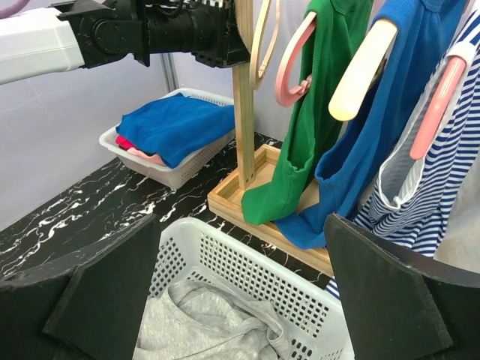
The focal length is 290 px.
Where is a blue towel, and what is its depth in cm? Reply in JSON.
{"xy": [172, 127], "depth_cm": 71.3}
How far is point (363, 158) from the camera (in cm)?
34.3
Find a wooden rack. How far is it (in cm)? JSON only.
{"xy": [253, 172], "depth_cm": 73.4}
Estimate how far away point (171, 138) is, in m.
0.678
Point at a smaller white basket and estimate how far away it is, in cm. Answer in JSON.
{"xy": [174, 178], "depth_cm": 71.1}
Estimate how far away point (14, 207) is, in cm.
73.0
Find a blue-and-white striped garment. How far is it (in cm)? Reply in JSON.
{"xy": [394, 208], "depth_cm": 31.3}
